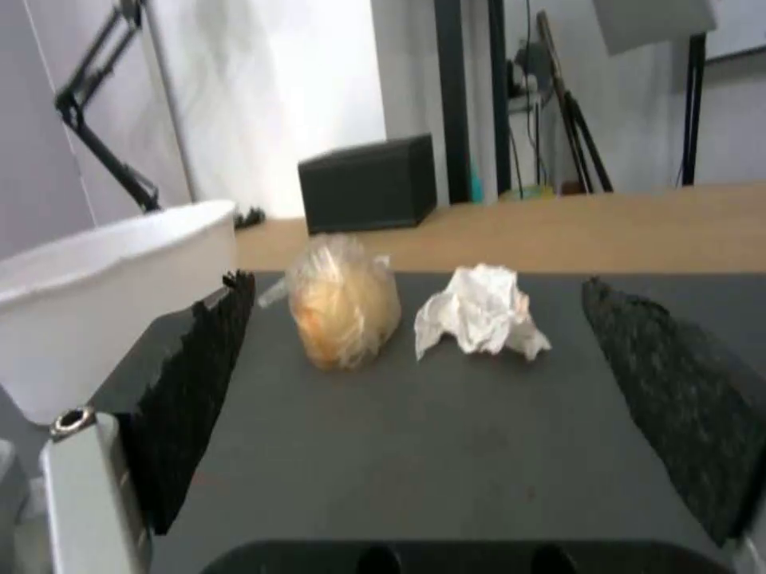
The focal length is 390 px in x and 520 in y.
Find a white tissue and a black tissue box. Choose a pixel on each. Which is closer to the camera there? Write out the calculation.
White tissue: pixel (483, 308), depth ≈ 29.4 cm
Black tissue box: pixel (376, 186), depth ≈ 60.4 cm
Depths: 29.4 < 60.4
Closer to the camera: white tissue
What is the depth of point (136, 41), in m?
0.86
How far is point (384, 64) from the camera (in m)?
0.70
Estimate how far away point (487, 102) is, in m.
1.23
